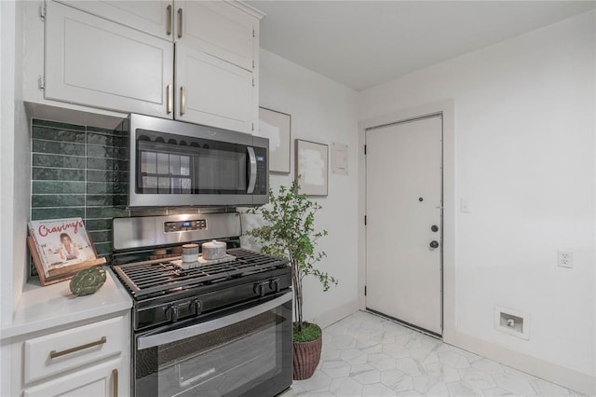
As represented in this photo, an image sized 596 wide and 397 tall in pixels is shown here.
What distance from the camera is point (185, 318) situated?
1203mm

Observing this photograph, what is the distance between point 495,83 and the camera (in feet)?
7.29

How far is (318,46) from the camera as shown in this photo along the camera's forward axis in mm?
2236

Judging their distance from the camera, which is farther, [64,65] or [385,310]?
[385,310]

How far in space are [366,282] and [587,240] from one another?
182 cm

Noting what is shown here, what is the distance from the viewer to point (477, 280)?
2316mm

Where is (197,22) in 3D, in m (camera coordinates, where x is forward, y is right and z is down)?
(1.54, -0.55, -0.96)

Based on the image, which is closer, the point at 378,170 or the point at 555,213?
the point at 555,213

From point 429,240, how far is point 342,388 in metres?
1.46

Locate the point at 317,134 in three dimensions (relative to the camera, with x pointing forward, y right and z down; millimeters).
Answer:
(2725, 185, -617)

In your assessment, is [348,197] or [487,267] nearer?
[487,267]

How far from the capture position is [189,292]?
1211mm

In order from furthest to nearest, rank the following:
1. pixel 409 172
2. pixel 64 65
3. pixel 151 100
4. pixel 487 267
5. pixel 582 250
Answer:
pixel 409 172 > pixel 487 267 > pixel 582 250 > pixel 151 100 > pixel 64 65

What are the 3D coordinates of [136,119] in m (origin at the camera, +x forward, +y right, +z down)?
(1.28, -0.73, -0.36)

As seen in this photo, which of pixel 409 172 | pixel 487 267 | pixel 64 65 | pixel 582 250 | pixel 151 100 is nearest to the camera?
pixel 64 65

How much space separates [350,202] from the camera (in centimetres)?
309

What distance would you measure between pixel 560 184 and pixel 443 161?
0.79 m

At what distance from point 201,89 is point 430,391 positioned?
7.65 feet

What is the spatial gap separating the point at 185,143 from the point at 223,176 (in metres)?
0.26

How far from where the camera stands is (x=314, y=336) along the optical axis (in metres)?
1.99

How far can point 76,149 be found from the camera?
4.83 ft

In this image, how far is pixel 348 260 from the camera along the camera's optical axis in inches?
120

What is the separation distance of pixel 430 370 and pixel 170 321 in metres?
1.91
